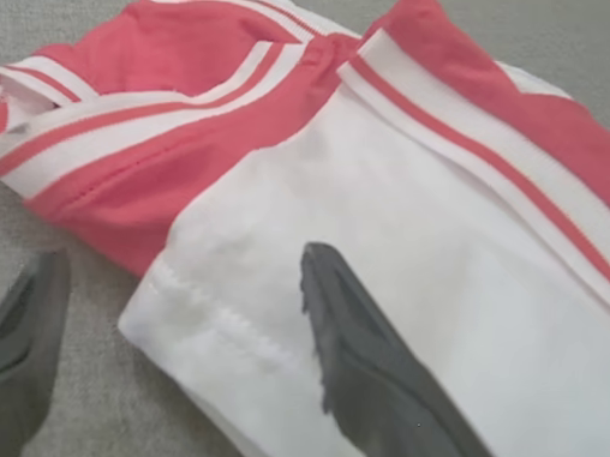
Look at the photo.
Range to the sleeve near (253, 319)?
Approx. 116 mm.
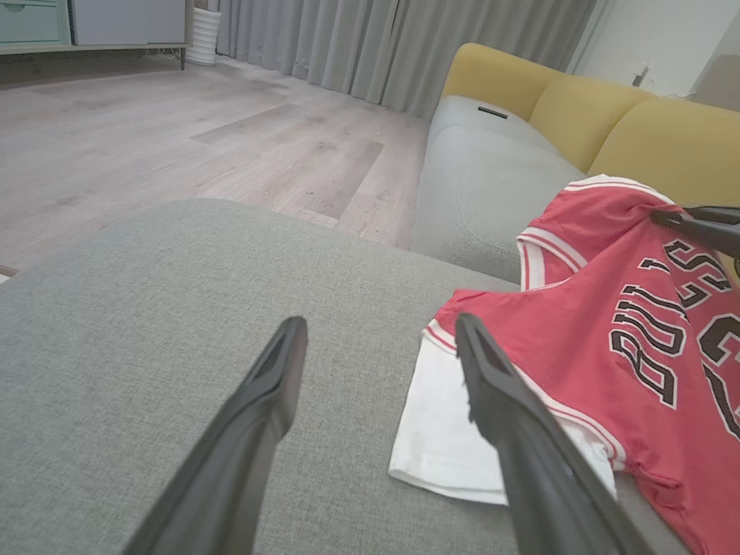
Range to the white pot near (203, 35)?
Approx. 2778 mm.
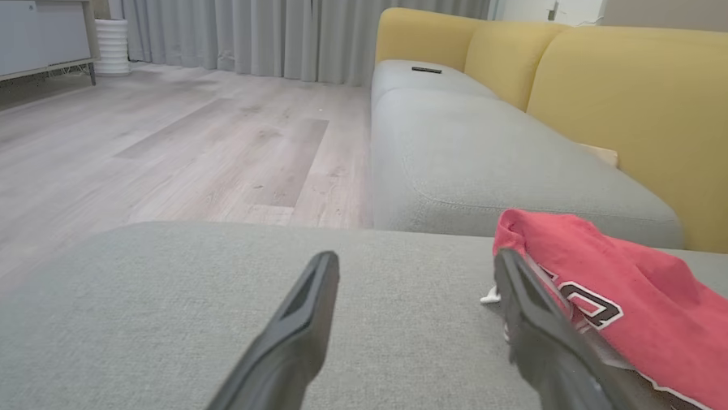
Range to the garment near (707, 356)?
Approx. 237 mm.
